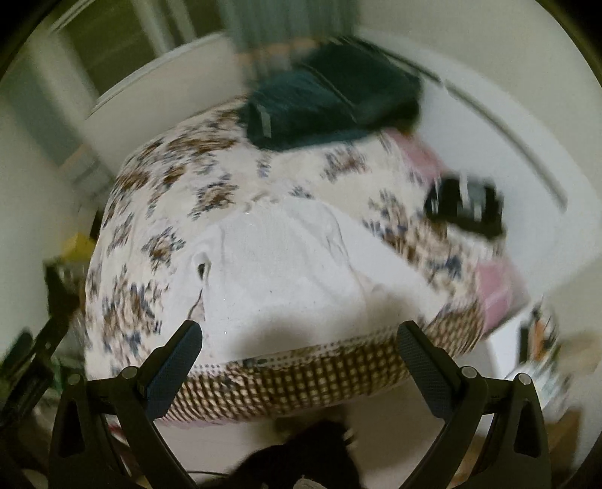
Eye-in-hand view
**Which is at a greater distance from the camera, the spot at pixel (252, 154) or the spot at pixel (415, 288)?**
The spot at pixel (252, 154).

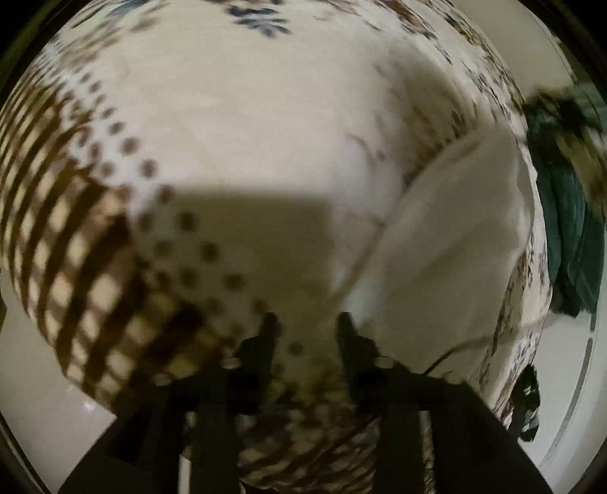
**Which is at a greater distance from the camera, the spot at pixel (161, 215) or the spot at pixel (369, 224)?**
The spot at pixel (369, 224).

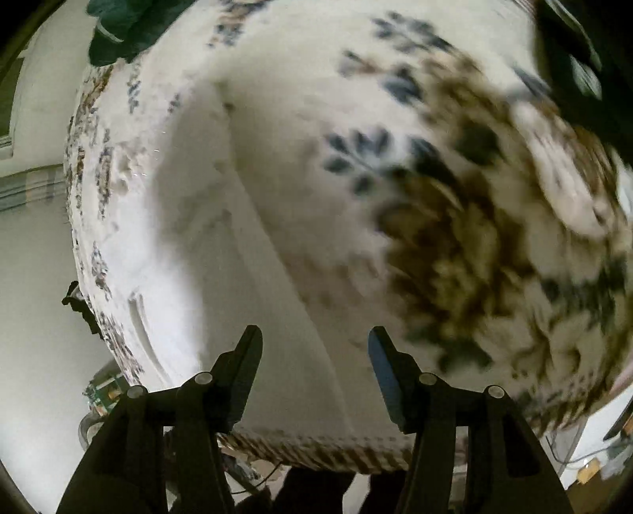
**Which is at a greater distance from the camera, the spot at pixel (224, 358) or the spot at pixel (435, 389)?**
The spot at pixel (224, 358).

